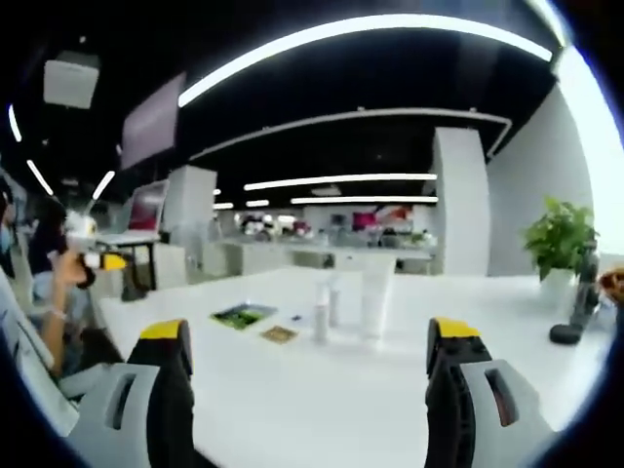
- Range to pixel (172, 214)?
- Around 3921 mm.
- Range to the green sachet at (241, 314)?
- Around 491 mm.
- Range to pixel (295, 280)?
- Around 947 mm.
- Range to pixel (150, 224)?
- Around 686 mm.
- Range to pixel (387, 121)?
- Around 2658 mm.
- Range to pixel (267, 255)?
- Around 3117 mm.
